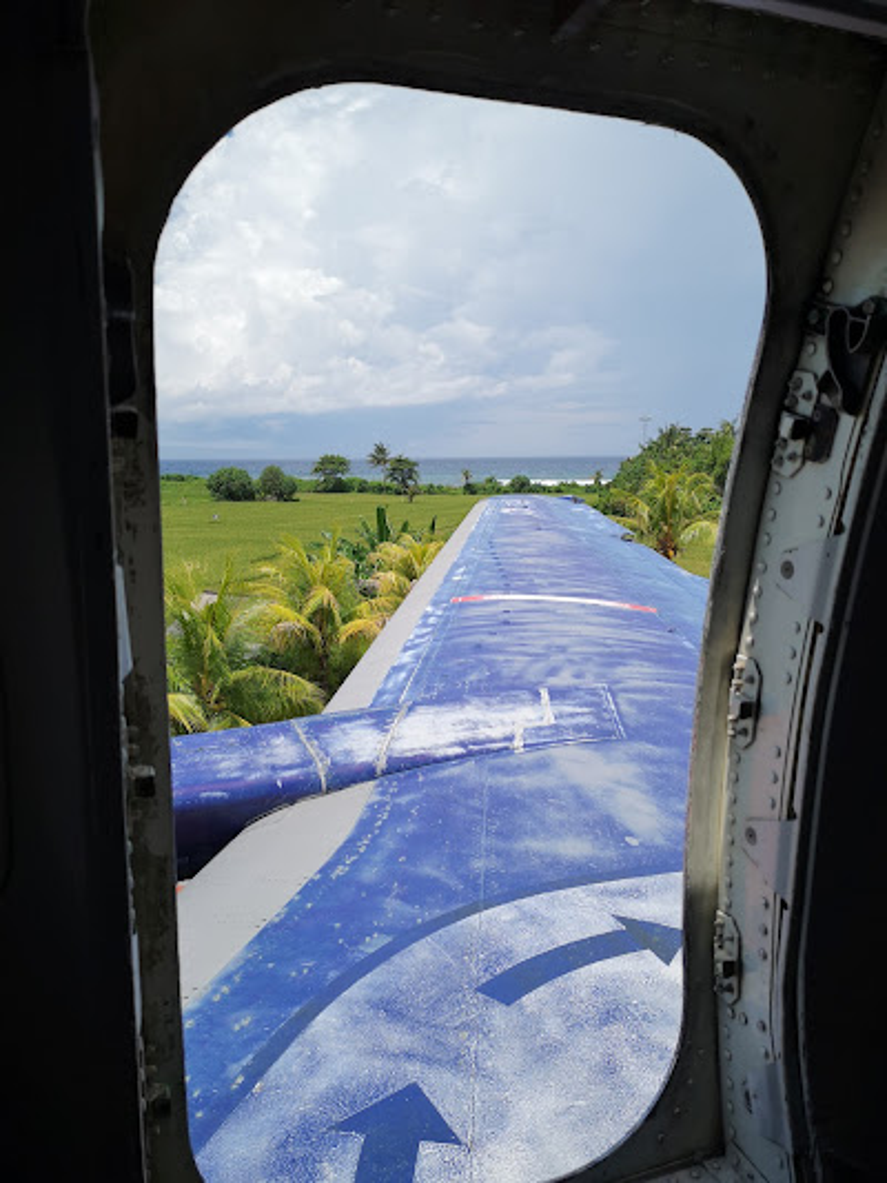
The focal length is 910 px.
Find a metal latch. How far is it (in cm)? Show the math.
Position in the image: (803, 425)
Edges: (792, 476), (814, 376)
Apparent size = √((814 - 792)² + (476 - 376)²) = 102 px
True size ≈ 9.0 cm
Distance = focal length × true size / apparent size = 910 × 9.0 / 102 = 80.3 cm
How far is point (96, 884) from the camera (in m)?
0.625
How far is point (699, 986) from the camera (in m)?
0.908
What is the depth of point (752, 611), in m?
0.859
